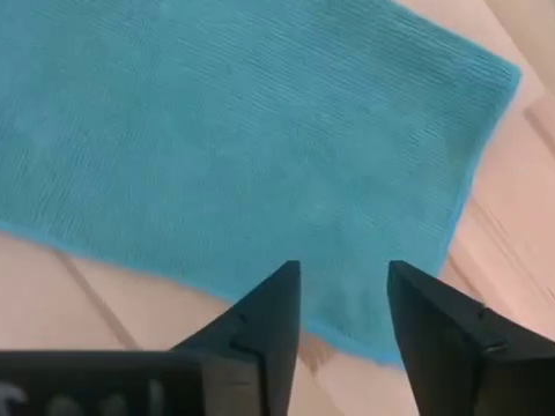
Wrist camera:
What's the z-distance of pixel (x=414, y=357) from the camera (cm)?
8.4
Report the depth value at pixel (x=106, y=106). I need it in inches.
6.0
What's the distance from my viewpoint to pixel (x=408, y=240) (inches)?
6.3
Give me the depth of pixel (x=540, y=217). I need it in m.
0.169
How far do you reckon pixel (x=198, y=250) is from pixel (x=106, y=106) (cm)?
6.7
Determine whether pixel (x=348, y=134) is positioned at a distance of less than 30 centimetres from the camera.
Yep
